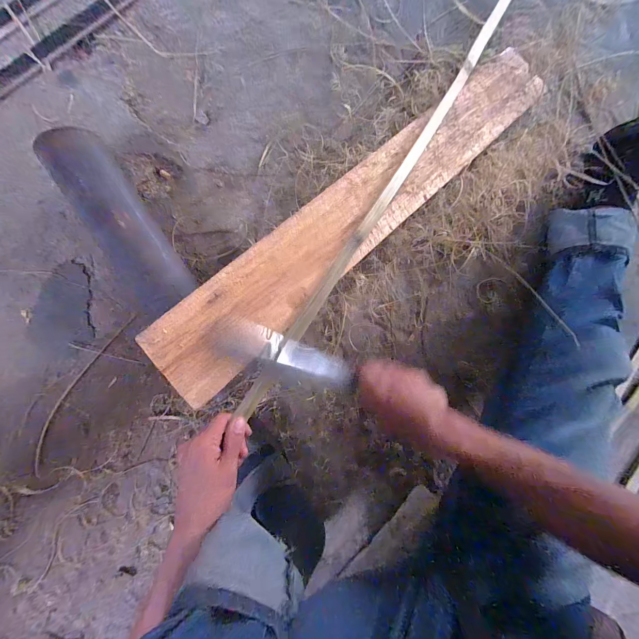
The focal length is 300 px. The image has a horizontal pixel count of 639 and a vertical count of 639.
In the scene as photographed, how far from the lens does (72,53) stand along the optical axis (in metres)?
0.481

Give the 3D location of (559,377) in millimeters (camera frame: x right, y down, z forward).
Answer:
(369, 89, 454)

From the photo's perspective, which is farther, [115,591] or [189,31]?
[189,31]

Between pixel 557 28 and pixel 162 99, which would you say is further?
pixel 557 28

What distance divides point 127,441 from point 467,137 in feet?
2.430

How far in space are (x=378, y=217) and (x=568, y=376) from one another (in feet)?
1.224

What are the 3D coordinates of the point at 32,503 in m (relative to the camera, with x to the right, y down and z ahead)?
(-0.414, 0.265, 0.426)

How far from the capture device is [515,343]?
50.5 centimetres

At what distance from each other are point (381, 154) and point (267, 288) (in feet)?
0.941

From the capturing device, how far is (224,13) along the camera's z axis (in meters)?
0.535

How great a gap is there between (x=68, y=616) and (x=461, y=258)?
822mm

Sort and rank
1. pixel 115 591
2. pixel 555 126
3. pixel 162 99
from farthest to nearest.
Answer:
pixel 555 126
pixel 162 99
pixel 115 591

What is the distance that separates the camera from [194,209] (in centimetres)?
49.3

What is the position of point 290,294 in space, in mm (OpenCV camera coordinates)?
(-40, -33, 401)

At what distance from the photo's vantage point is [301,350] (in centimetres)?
50.5

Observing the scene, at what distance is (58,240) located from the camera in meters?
0.460

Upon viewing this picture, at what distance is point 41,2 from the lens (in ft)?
1.513

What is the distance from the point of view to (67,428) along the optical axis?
0.442 meters

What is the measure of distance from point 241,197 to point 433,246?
1.137 ft

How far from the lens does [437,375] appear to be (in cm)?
53.9

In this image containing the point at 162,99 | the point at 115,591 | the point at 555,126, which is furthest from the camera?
the point at 555,126

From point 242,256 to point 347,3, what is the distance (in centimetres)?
54.8
